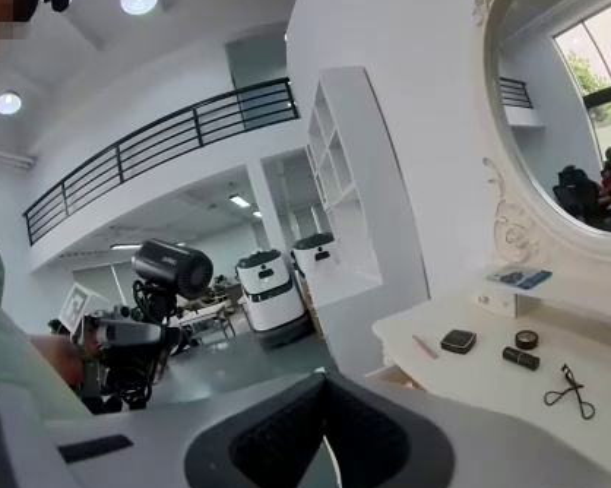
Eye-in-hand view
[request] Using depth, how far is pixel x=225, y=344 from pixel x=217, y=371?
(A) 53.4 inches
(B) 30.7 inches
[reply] B
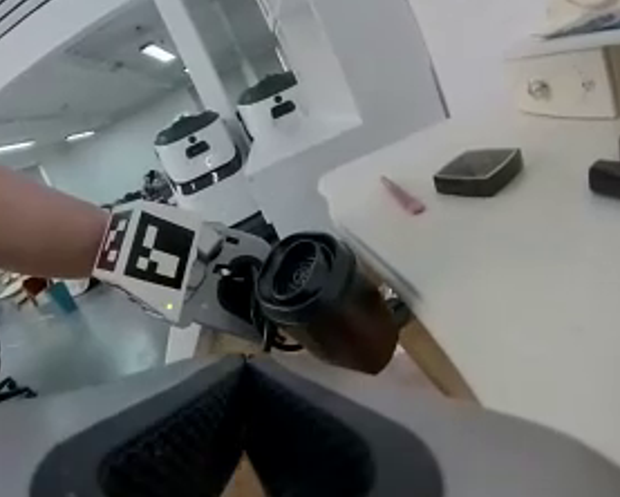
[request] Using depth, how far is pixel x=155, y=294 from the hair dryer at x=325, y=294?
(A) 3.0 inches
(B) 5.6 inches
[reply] B
